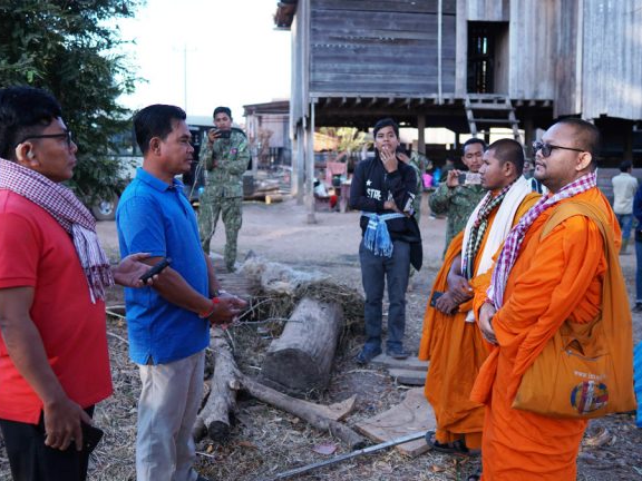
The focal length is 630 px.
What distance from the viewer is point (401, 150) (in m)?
5.31

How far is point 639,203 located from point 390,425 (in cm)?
505

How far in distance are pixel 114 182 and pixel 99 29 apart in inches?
55.0

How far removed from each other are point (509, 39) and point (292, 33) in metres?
7.66

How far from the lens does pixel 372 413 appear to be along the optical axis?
440 cm

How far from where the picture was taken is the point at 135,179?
2.75m

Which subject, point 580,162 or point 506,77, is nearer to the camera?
point 580,162

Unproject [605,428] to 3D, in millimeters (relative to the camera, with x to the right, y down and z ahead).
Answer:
(1904, 1256, 4227)

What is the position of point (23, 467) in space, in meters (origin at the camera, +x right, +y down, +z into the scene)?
(-0.96, 0.74, 2.02)

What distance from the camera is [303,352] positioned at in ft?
14.6

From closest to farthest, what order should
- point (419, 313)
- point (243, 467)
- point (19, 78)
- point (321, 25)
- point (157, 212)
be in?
point (157, 212), point (243, 467), point (19, 78), point (419, 313), point (321, 25)

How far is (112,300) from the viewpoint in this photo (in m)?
5.87

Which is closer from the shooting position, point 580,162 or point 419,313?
point 580,162

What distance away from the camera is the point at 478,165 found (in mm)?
4974

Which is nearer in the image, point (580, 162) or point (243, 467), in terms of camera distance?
point (580, 162)

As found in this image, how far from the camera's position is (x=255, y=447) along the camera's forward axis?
12.4 feet

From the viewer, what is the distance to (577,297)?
244 centimetres

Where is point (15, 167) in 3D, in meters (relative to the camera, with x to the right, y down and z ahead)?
(-0.96, -0.23, 1.96)

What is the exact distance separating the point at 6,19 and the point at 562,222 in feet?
15.3

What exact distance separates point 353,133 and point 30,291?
31.1 meters

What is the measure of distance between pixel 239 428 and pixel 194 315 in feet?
4.82

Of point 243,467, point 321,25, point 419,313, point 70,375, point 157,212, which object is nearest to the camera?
point 70,375

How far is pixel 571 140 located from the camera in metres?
2.65
